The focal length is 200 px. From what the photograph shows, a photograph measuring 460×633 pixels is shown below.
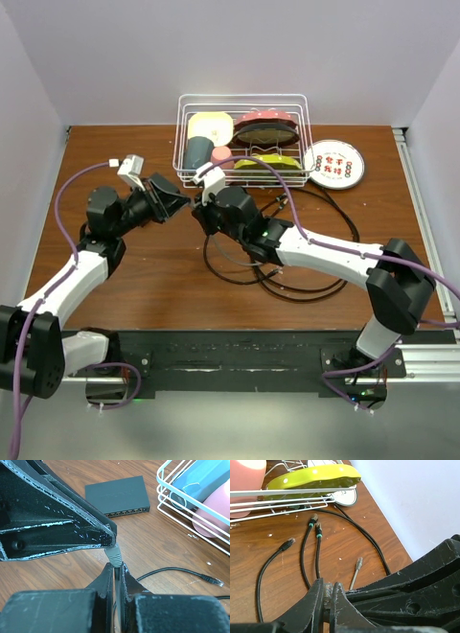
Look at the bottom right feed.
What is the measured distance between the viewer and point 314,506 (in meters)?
0.525

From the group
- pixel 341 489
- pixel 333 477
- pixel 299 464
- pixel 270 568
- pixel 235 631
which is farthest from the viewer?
pixel 299 464

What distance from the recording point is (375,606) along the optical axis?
155 mm

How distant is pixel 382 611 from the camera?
15.1 cm

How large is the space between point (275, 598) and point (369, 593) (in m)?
0.228

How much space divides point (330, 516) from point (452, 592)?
1.483 feet

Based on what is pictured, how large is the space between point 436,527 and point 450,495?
123 mm

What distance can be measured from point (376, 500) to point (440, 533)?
297 millimetres

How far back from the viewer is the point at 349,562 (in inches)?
20.29

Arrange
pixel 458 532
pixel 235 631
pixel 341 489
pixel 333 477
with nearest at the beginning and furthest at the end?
1. pixel 235 631
2. pixel 333 477
3. pixel 341 489
4. pixel 458 532

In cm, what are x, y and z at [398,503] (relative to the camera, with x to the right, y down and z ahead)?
(22.1, -17.5, 82.0)

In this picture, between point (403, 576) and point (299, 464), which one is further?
point (299, 464)

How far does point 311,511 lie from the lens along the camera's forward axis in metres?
0.510

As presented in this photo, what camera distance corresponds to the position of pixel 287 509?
45.3 centimetres

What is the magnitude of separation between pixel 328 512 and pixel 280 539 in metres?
0.189

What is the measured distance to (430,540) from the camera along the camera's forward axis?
30.71 inches

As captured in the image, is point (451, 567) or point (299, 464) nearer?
point (451, 567)

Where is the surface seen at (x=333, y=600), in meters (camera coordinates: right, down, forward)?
(-0.006, 0.028, 0.101)

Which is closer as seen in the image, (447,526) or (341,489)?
(341,489)

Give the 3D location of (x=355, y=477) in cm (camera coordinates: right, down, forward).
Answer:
(1.8, -12.0, 34.8)

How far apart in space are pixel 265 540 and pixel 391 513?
0.600 m

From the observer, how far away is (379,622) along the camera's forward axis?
0.155 meters

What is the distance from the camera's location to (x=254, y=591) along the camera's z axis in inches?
12.53
